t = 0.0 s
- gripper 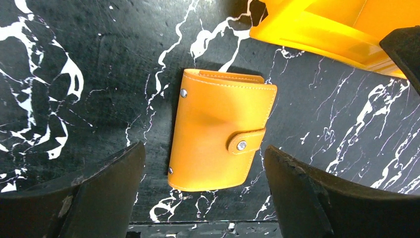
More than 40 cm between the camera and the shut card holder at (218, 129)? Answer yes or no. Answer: No
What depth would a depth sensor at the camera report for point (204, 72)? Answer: Roughly 16.2 cm from the viewpoint.
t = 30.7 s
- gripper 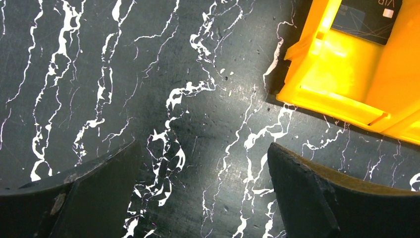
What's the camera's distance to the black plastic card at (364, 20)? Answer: Looks like 24.9 cm.
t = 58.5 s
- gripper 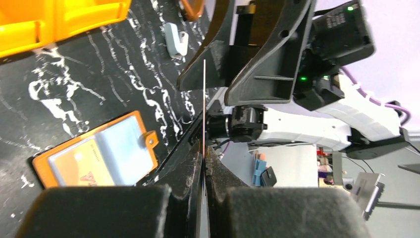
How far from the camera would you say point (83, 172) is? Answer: 26.0 cm.
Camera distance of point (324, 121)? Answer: The depth is 48.1 cm.
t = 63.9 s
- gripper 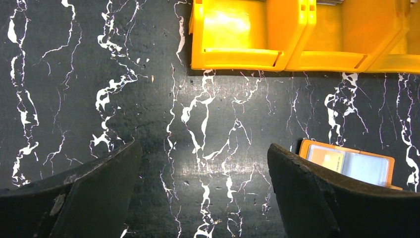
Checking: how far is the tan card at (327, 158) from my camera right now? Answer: It's roughly 30.9 cm from the lens.
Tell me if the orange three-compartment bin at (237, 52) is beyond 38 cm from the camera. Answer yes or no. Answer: No
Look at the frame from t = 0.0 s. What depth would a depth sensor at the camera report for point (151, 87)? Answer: I'd estimate 15.8 cm.
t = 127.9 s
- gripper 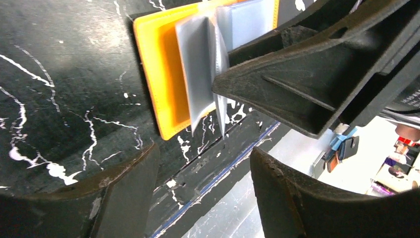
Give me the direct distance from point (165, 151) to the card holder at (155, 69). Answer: I get 8.8 cm.
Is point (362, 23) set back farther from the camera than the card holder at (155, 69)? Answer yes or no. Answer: No
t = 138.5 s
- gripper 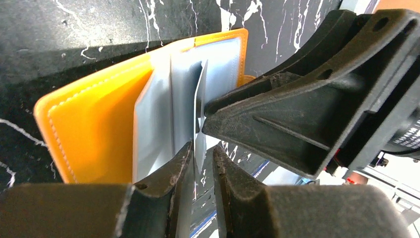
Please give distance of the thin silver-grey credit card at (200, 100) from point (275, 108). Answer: Looks like 5.2 cm.
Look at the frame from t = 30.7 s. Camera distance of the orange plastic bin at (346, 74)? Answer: It's about 25.5 cm away.
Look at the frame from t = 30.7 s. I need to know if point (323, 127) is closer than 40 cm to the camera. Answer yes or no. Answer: Yes
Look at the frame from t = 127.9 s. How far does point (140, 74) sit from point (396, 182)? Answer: Just about 315.5 cm.
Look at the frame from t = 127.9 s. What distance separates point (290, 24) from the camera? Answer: I'd say 16.0 cm.
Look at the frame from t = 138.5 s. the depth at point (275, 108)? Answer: Maybe 12.9 cm.
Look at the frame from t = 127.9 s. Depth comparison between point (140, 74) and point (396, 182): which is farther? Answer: Point (396, 182) is more distant.
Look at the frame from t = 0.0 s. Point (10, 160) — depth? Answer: Approximately 15.1 cm.
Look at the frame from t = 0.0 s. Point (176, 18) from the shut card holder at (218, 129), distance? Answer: That's roughly 8.3 cm.
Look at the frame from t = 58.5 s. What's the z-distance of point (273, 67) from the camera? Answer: Around 20.3 cm.
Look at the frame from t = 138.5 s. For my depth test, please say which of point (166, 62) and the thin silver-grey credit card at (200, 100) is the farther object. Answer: The thin silver-grey credit card at (200, 100) is farther.
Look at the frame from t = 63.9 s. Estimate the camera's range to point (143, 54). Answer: Looks like 27.5 cm.
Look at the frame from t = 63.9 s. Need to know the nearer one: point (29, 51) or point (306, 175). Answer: Pretty sure it's point (306, 175).
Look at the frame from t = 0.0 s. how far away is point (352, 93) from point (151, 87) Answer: ~21.1 cm
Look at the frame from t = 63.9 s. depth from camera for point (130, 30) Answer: Around 27.2 cm.
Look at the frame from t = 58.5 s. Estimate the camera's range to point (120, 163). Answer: Its depth is about 30.6 cm.
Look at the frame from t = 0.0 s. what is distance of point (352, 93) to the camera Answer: I'd say 22.9 cm.
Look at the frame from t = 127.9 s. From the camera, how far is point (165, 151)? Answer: Depth: 21.4 cm.
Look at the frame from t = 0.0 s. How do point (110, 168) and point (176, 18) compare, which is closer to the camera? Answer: Point (110, 168), by the look of it.
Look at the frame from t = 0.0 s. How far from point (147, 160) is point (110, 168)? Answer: Somewhere around 9.3 cm.
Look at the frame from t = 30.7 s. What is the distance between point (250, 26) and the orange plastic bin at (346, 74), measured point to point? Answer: Looks like 13.0 cm.
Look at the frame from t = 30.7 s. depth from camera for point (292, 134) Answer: It's roughly 26.3 cm from the lens.
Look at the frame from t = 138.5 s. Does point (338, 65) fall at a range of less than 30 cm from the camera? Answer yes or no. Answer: Yes
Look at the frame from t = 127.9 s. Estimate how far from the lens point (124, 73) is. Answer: The camera is 15.2 cm from point (124, 73).
